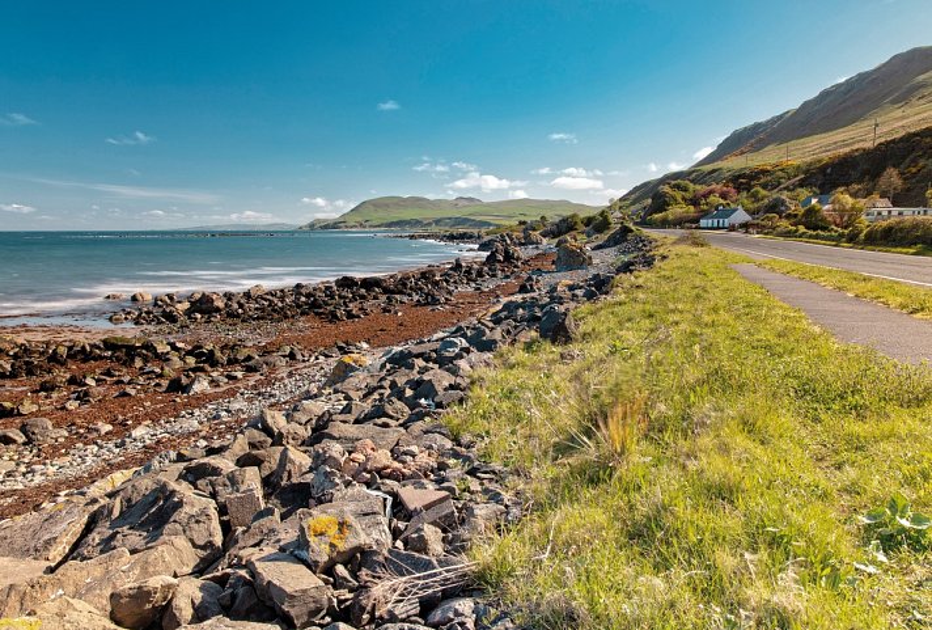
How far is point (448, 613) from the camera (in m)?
2.92
